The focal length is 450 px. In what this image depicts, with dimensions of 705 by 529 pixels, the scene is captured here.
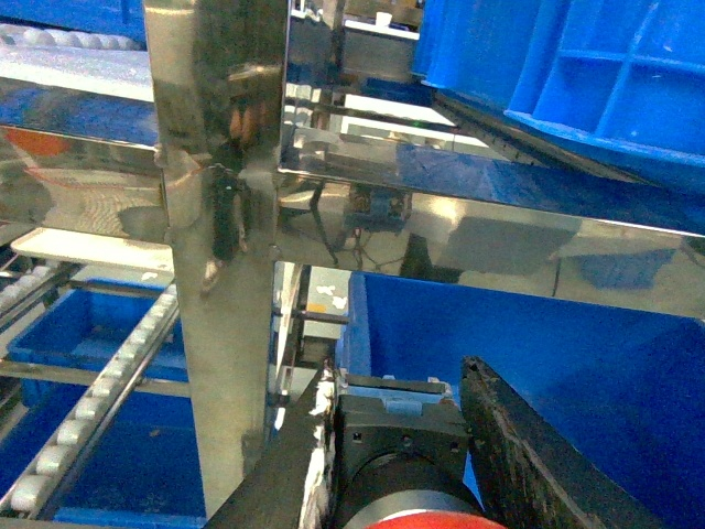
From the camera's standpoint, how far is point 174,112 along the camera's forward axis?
0.132 meters

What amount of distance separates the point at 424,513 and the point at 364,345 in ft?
1.215

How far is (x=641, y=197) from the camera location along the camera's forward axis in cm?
17.2

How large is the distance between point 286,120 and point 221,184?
0.096 feet

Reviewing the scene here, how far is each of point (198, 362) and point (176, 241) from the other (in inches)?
2.43

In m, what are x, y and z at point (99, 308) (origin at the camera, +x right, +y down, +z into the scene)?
(-0.700, 0.094, 1.184)

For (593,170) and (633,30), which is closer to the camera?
(633,30)

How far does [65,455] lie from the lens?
47.4 cm

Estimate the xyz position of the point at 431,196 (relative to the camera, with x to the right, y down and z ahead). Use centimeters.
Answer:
(2.2, -2.5, 14.7)

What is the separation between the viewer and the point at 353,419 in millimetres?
81

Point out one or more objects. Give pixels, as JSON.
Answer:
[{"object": "red button", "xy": [425, 516]}]

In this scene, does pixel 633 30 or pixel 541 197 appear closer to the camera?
pixel 633 30

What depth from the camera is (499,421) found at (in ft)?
0.252

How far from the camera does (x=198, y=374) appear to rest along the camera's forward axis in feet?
0.654

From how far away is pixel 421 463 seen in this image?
3.17 inches

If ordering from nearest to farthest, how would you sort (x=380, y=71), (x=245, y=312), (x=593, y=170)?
(x=245, y=312), (x=593, y=170), (x=380, y=71)

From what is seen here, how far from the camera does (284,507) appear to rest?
61 mm

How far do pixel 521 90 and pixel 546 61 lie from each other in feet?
0.047
